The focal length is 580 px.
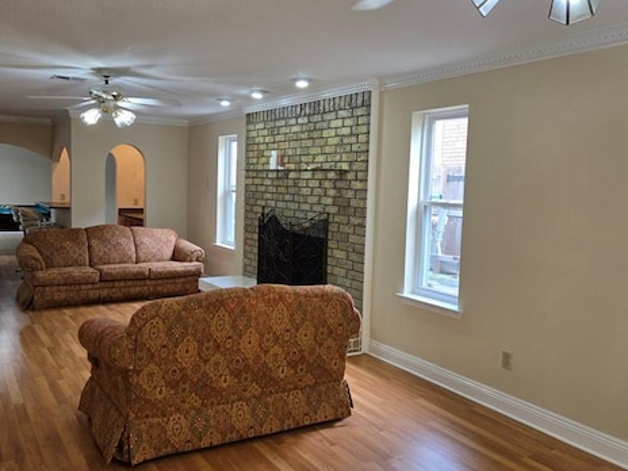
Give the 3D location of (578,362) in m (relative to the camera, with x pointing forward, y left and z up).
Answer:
(3.54, -1.54, -0.74)

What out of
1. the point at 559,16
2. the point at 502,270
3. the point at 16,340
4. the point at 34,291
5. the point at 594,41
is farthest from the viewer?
the point at 34,291

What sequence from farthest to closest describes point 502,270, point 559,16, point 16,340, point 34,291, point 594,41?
point 34,291 → point 16,340 → point 502,270 → point 594,41 → point 559,16

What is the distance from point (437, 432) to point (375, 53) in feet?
8.03

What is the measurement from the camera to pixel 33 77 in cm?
487

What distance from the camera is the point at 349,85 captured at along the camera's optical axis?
510 centimetres

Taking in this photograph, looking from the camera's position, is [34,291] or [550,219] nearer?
[550,219]

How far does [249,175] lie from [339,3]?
13.5 ft

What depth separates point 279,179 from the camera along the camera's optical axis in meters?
6.21

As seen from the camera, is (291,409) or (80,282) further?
(80,282)

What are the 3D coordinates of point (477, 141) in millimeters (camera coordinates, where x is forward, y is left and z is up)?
(4088, -1119, 651)

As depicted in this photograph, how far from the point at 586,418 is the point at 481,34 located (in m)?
2.30

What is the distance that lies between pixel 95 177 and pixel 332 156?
4029 mm

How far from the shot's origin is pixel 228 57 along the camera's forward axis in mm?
4031

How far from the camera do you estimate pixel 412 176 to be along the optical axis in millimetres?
4655

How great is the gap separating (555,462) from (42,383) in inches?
131

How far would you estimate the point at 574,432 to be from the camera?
3568 millimetres

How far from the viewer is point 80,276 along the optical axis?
6.28 metres

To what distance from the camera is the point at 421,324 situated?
4.63m

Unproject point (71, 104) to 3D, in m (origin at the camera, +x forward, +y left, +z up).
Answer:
(6.82, 2.94, 1.58)

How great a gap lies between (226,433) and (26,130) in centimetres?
755

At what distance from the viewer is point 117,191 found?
1060cm

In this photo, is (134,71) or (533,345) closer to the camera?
(533,345)
